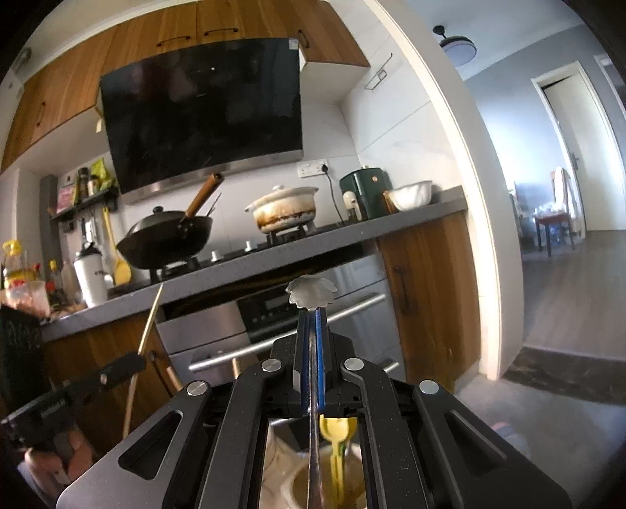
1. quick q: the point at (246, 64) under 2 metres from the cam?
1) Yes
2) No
1)
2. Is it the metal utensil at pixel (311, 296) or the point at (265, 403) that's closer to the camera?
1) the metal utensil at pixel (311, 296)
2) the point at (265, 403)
2)
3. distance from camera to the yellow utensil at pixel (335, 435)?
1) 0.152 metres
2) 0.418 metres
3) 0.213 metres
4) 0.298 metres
1)
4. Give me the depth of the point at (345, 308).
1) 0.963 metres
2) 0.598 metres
2)
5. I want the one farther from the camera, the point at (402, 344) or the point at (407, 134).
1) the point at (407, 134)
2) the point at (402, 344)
1)
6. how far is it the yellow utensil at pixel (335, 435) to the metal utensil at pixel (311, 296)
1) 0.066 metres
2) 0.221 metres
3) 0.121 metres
3)
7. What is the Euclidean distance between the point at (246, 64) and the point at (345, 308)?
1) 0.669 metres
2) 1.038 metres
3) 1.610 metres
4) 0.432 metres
2)
